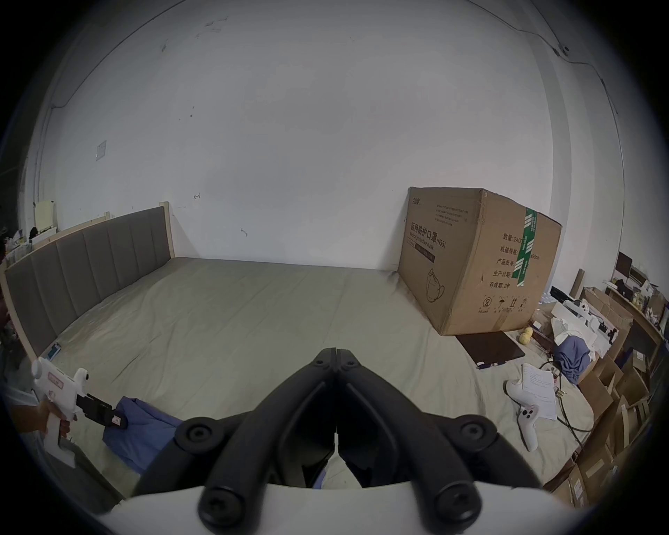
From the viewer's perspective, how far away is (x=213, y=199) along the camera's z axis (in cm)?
99.4

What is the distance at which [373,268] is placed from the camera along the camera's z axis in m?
1.166

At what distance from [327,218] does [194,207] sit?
83.9 centimetres

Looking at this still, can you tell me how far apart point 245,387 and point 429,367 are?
474 millimetres

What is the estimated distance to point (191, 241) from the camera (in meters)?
1.078

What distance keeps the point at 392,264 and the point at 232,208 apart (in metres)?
1.002

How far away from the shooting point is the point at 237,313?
621 millimetres

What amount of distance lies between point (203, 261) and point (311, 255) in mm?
674

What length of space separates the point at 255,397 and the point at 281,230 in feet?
2.907

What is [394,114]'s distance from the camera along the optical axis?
834 mm

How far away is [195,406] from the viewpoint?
28.6cm

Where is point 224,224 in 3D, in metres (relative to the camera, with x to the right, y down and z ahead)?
(-0.657, -0.260, 1.053)

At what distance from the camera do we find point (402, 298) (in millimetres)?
840

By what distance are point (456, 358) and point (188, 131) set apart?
173.0 cm

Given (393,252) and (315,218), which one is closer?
(315,218)

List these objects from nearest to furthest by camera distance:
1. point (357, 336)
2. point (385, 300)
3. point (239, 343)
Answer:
point (239, 343)
point (357, 336)
point (385, 300)

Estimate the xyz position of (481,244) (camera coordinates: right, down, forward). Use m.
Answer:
(0.434, -0.069, 0.479)

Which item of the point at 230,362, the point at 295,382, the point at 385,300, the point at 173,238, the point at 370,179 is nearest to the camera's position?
the point at 295,382

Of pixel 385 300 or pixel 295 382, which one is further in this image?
pixel 385 300

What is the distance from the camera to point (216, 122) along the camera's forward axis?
81.8cm

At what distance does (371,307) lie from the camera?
0.748 metres

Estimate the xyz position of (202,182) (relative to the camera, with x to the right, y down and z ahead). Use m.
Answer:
(-0.792, -0.512, 0.952)

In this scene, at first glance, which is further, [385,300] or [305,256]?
[305,256]
